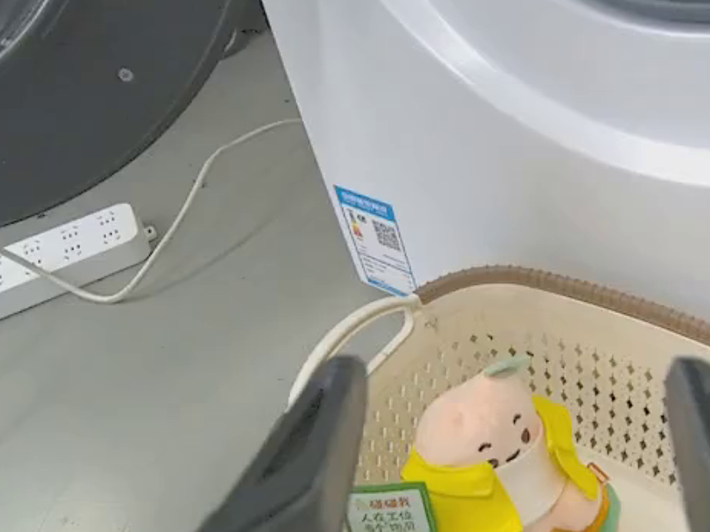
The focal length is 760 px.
Prompt: Which of point <77, 394> and the white power strip located at <32, 264> is at the greater distance from the camera? Answer in a sentence.
Response: Looking at point <77, 394> and the white power strip located at <32, 264>, the one further back is the white power strip located at <32, 264>.

Prompt: distance from camera to point <243, 103>? Answer in a sentence.
Response: Point <243, 103> is at a depth of 46.3 inches.

Prompt: Work out whether point <634, 158> or point <106, 266> is the more distant one. Answer in a sentence.
Response: Of the pair point <634, 158> and point <106, 266>, the one farther out is point <106, 266>.

Prompt: What is the direct line distance between the white power strip located at <32, 264> and point <77, 394>? Answer in a sentence.
Response: The straight-line distance between the white power strip located at <32, 264> and point <77, 394> is 8.5 inches.

Prompt: How far away from the viewer does point <316, 26> sit? Answer in a sentence.
Response: From the lens, point <316, 26> is about 20.9 inches away.

Prompt: Point <689, 278> to point <316, 26>, how far? Answer in a sentence.
Response: distance from point <689, 278> to point <316, 26> is roughly 11.7 inches

Prompt: Which is nearer to us in this shot, point <65, 184> or point <689, 278>? Answer in a sentence.
Response: Between point <689, 278> and point <65, 184>, the nearer to the camera turns out to be point <689, 278>.

Prompt: How far apart are point <65, 184> and point <106, 266> in real space, point to point? Answer in a sentence.
Response: A straight line from point <65, 184> to point <106, 266> would be 16.2 inches long.

